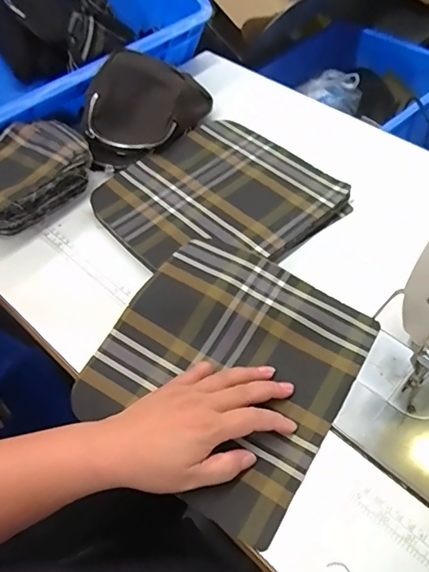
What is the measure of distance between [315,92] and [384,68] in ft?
0.736

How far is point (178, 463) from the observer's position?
370 mm

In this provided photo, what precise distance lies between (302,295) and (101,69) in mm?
434

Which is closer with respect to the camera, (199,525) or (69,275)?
(199,525)

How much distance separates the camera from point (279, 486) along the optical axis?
39.0 cm

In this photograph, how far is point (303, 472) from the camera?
39.8cm

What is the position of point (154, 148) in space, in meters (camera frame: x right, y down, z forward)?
(-0.082, -0.186, 0.643)

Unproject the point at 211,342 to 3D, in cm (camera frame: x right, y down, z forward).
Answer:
(-0.3, 5.7, 47.2)

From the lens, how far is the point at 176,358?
1.531ft

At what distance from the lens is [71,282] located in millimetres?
584

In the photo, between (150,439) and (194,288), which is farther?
(194,288)

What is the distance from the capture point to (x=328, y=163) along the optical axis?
825 mm

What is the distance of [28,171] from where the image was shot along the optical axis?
0.584 metres

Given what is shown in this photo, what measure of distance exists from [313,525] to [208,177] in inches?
16.26

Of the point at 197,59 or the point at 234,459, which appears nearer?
the point at 234,459

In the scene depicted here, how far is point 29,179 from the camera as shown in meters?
0.554

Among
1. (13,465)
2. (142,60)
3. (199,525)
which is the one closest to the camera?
(13,465)

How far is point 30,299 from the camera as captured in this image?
0.567 meters

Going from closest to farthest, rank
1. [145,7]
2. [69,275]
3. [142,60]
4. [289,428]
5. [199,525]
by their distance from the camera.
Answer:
[289,428] → [199,525] → [69,275] → [142,60] → [145,7]

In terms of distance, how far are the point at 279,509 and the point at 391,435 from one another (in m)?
0.123

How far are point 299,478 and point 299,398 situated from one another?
7.2cm

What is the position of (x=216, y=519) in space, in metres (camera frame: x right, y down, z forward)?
(0.002, 0.188, 0.376)

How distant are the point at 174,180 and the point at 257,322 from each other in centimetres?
23.5
